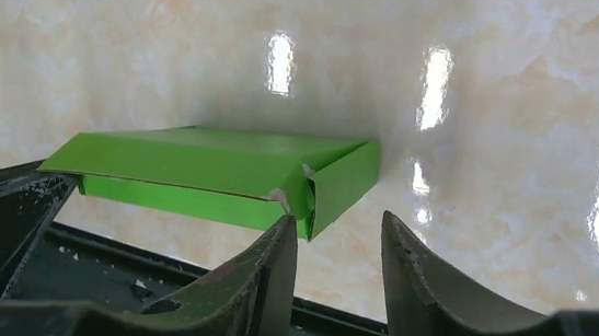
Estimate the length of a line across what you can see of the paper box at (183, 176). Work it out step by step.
Real span ≈ 15.1 cm
Opposite edges: (42, 165), (365, 192)
Span in the image = sqrt((365 - 42)^2 + (192 - 165)^2) = 324 px
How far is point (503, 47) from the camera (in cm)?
20.2
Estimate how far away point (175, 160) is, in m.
0.174
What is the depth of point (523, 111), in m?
0.204
